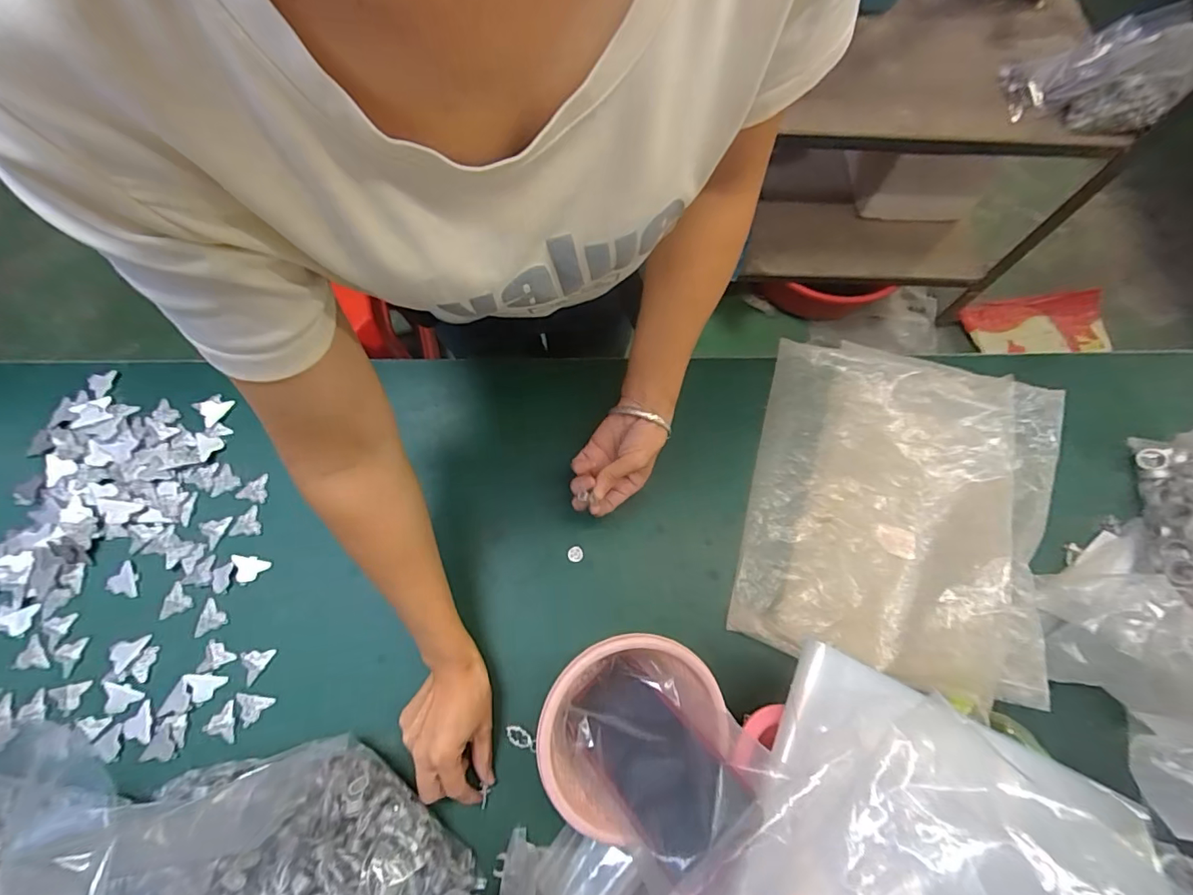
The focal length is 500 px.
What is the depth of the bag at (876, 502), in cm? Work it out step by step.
Endpoints: (942, 363), (883, 672)
Actual span ≈ 33.0 cm
Span in the image = √((942 - 883)² + (672 - 363)²) = 315 px
Distance from the camera = focal length × actual span / span in the image = 500 × 33.0 / 315 = 52.4 cm
